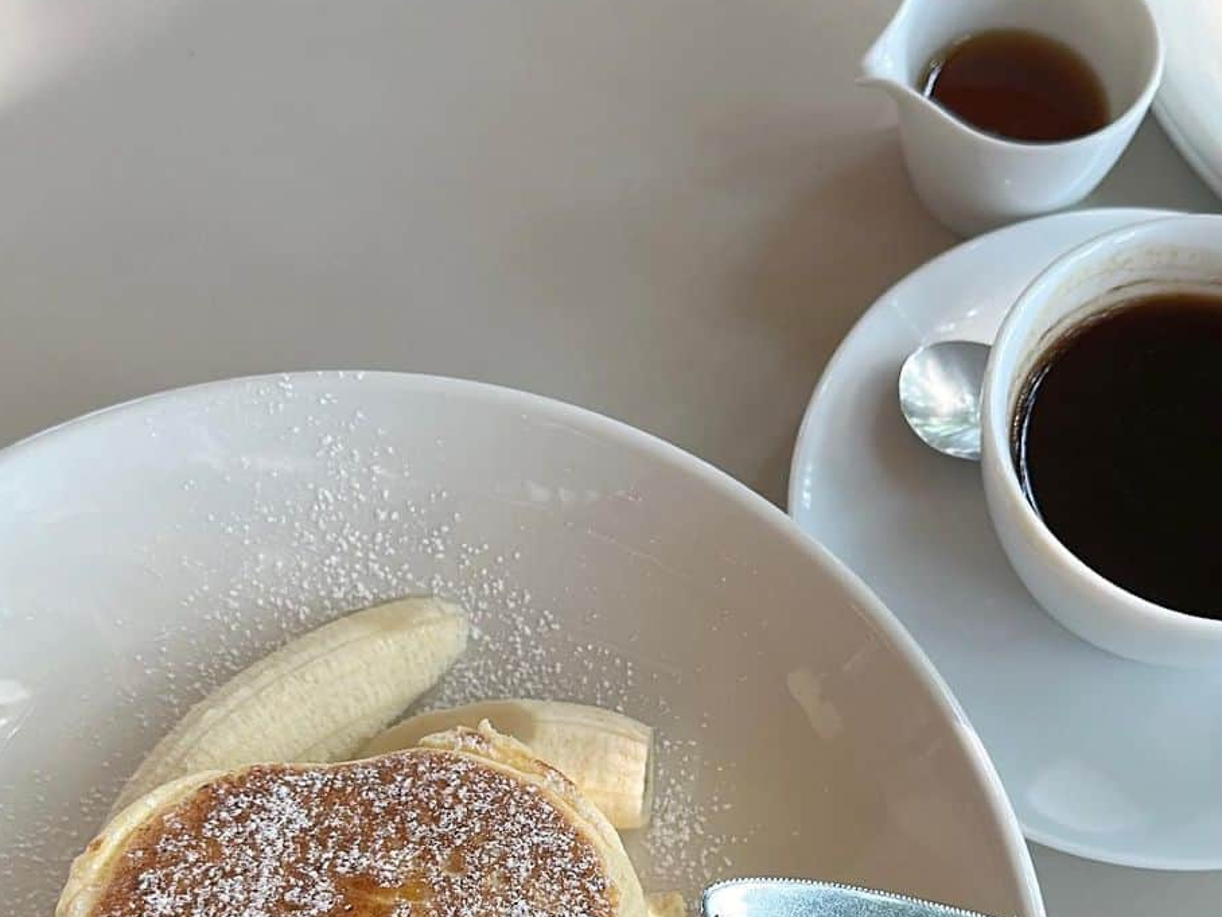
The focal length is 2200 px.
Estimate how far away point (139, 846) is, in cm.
40.7
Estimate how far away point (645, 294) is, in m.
0.54
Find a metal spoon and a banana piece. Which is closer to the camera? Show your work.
Metal spoon: at (945, 395), depth ≈ 50.2 cm
Banana piece: at (314, 692), depth ≈ 45.4 cm
Comparison: 45.4 < 50.2
Closer to the camera: banana piece
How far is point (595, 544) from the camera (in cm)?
46.3
